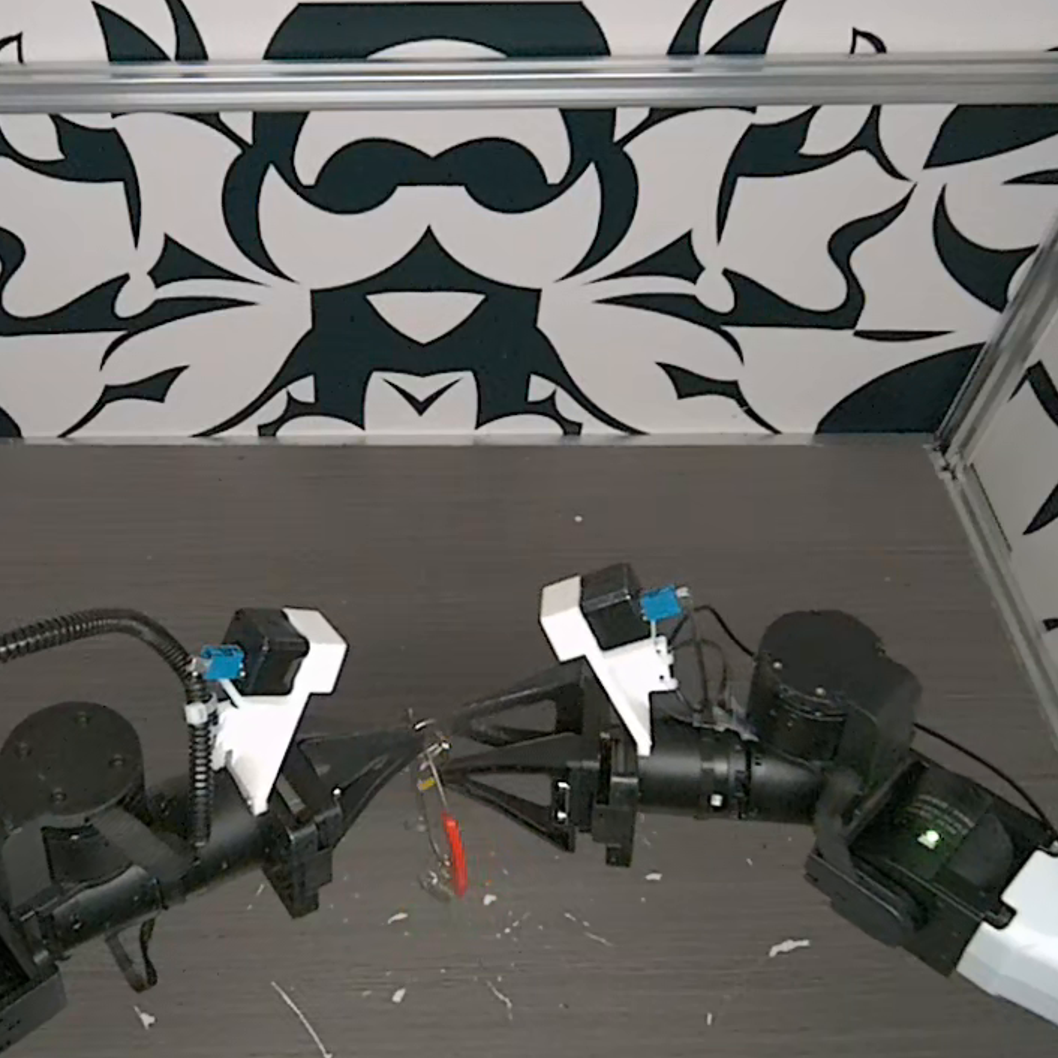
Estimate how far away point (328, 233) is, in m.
1.084
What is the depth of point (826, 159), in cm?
103.0
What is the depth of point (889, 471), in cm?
123.1
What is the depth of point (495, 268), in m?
1.119
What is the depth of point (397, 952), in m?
0.891
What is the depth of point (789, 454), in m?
1.259
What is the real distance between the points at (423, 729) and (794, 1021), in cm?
46.3
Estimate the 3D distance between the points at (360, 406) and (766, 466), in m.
0.453
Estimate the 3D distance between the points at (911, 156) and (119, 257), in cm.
74.1
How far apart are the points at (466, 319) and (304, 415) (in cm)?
20.9
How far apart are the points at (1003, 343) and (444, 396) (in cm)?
57.1
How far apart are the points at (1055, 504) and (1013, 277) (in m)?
0.227
